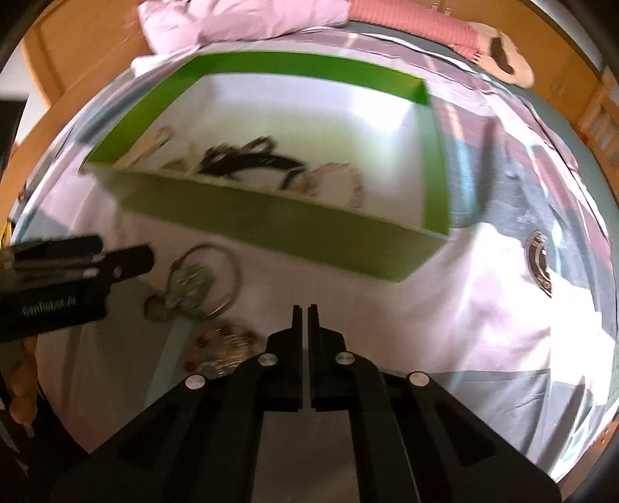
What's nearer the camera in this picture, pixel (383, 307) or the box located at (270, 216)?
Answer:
Between pixel (383, 307) and the box located at (270, 216), the one closer to the camera is the box located at (270, 216).
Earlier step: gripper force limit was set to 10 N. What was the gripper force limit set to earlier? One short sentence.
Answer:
The gripper force limit was set to 10 N.
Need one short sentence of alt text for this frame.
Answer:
A green box with a white interior sits on striped fabric with small accessories in and around it.
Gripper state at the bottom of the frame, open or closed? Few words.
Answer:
Nearly closed, narrow gap
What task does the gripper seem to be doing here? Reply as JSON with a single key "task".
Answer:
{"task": "putting small accessories into an open box"}
